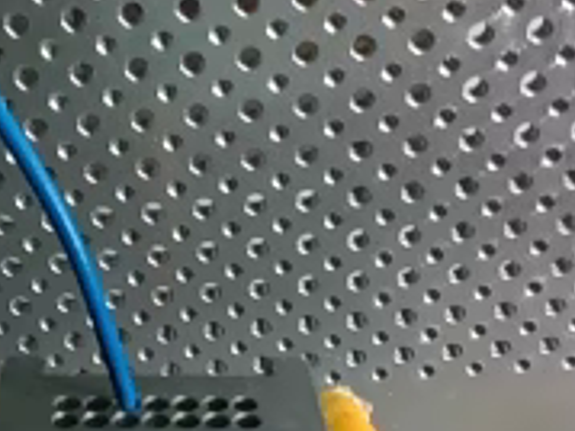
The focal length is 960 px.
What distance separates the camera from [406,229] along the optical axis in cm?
39.6

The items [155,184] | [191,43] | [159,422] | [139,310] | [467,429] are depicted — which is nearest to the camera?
[159,422]

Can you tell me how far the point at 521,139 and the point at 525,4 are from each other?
0.052 metres

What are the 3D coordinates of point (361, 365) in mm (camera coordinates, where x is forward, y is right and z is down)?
(424, 32, 65)

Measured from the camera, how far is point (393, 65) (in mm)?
360

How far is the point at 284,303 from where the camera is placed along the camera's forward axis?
408 mm

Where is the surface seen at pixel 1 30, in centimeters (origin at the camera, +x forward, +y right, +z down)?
(33.3, -10.0, -6.5)

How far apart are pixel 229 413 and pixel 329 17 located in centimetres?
25.3

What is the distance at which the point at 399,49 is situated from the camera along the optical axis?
354 millimetres

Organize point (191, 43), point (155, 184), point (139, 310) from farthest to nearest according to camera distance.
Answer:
point (139, 310) > point (155, 184) > point (191, 43)

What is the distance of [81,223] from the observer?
37.5 cm

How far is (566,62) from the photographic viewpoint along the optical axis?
364 millimetres

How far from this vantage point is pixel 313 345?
41.6 cm

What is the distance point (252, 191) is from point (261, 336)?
70 millimetres

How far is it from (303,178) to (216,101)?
0.152 feet

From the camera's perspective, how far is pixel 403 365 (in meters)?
0.426

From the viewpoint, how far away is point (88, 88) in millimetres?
347

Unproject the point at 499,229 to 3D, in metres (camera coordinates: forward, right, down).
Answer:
(0.396, 0.082, 0.006)

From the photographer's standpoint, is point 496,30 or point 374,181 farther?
point 374,181

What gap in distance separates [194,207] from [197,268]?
28mm

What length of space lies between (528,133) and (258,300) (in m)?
0.121

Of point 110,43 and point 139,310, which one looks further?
point 139,310
